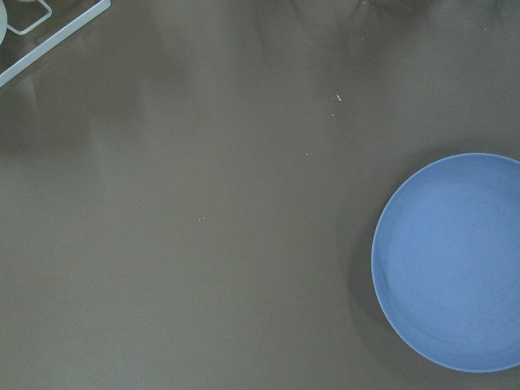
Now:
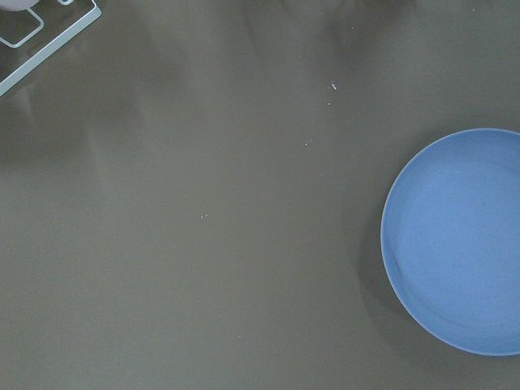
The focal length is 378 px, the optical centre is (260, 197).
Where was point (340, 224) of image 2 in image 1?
[334, 235]
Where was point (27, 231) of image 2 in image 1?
[27, 220]
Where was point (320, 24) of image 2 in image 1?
[330, 33]
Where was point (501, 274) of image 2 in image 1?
[485, 294]
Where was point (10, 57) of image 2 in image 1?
[17, 44]
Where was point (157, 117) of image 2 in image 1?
[161, 116]
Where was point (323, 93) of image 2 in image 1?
[328, 103]
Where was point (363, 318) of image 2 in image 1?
[348, 326]
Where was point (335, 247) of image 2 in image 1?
[327, 257]
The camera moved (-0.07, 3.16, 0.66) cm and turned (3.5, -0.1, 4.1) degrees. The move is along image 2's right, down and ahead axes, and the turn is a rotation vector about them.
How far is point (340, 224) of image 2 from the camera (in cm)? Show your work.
Same point in image 1: (334, 235)
Lens distortion: small
Without the rotation = (334, 235) rotated by (-3.5, 0.1, -4.1) degrees = (339, 253)
Disparity in y = 253 - 224 = 29 px
Pixels from centre = 253 - 197 = 56 px
Depth = (focal length * move down - pixels from centre * move ahead) / disparity = (378 * 3.16 - 56 * 0.66) / 29 = (1194.48 - 36.96) / 29 = 1157.52 / 29 = 39.9 cm
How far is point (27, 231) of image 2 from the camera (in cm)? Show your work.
Same point in image 1: (27, 220)
Lens distortion: small
Without the rotation = (27, 220) rotated by (-3.5, 0.1, -4.1) degrees = (29, 260)
Disparity in y = 260 - 231 = 29 px
Pixels from centre = 260 - 197 = 63 px
Depth = (focal length * move down - pixels from centre * move ahead) / disparity = (378 * 3.16 - 63 * 0.66) / 29 = (1194.48 - 41.58) / 29 = 1152.9 / 29 = 39.8 cm
